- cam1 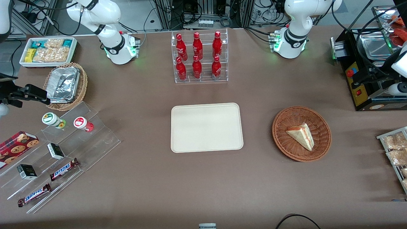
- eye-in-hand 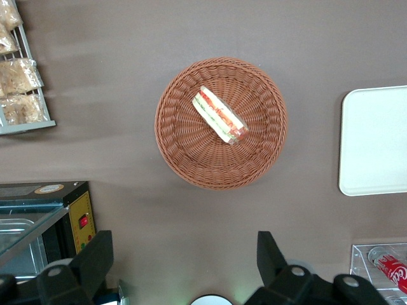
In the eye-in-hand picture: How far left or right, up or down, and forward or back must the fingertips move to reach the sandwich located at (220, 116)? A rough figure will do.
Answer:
right 4 cm, up 8 cm, forward 35 cm
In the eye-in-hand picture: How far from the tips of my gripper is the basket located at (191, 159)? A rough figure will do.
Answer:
44 cm
